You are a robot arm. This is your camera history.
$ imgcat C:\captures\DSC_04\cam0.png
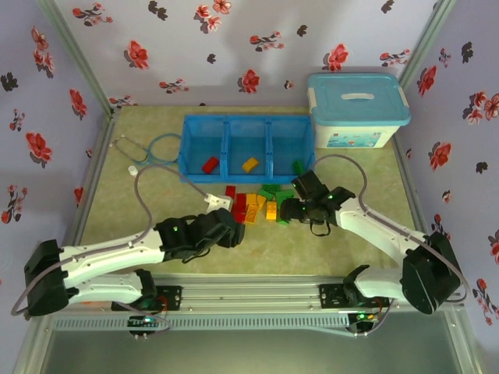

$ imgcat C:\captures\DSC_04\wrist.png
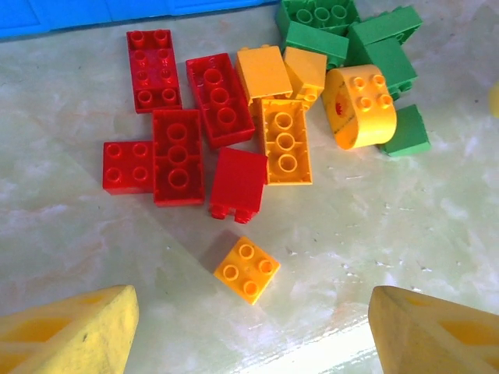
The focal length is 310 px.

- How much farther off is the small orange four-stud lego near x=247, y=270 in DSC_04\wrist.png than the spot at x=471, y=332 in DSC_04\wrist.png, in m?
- ~0.124 m
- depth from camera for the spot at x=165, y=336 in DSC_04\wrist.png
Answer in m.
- ~0.194 m
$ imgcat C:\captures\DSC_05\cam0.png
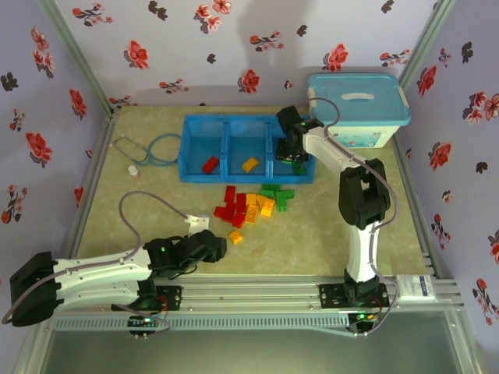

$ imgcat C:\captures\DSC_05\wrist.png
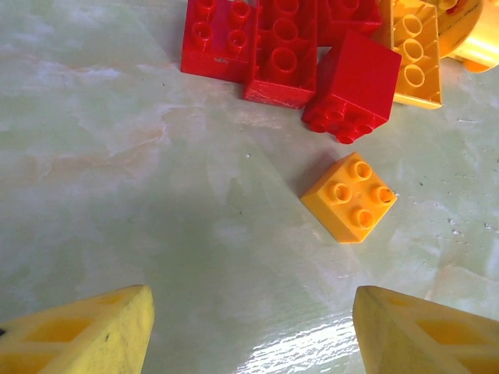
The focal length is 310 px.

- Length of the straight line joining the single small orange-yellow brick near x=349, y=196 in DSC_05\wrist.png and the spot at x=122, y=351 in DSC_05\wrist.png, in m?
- ~0.106 m
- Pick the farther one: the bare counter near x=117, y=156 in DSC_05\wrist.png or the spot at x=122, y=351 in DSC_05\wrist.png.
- the bare counter near x=117, y=156 in DSC_05\wrist.png
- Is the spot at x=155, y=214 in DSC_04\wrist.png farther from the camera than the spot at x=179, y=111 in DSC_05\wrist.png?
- yes
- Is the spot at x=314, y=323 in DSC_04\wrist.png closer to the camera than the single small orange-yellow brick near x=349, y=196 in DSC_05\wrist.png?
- no
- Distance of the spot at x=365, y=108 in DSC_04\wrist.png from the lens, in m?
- ~0.210 m
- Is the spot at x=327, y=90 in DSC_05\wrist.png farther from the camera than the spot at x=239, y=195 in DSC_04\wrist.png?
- no
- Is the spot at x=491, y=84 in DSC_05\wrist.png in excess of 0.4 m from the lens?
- no
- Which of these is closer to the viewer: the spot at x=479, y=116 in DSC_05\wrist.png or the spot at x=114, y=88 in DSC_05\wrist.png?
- the spot at x=114, y=88 in DSC_05\wrist.png
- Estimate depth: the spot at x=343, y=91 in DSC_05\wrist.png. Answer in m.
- ~0.138 m
